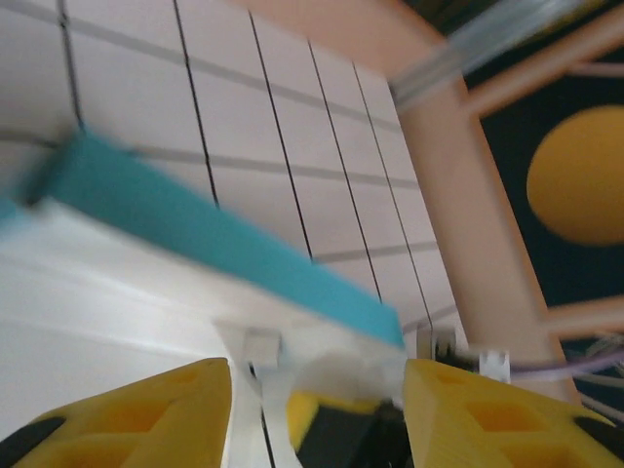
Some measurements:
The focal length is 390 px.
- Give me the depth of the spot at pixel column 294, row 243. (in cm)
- 38.3 centimetres
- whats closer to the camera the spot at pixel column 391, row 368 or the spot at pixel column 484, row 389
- the spot at pixel column 484, row 389
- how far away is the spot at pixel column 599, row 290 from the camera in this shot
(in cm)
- 51.0 centimetres
